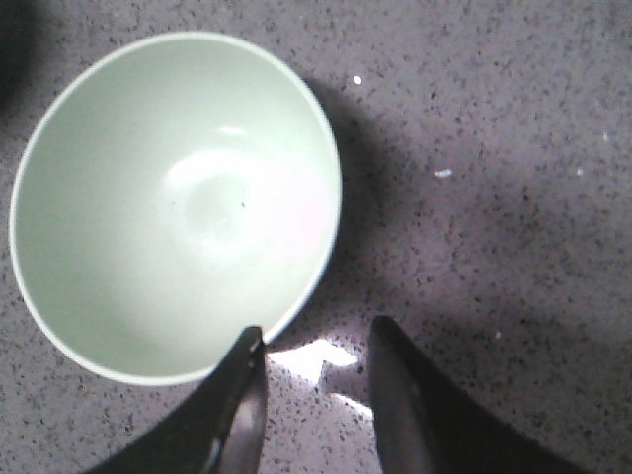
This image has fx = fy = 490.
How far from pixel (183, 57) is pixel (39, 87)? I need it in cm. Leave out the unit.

13.3

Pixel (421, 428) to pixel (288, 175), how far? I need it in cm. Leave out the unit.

15.9

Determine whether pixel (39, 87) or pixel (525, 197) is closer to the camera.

pixel (525, 197)

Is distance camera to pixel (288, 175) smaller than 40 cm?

yes

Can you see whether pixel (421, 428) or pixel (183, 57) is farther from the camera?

pixel (183, 57)

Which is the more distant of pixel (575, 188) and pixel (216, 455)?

pixel (575, 188)

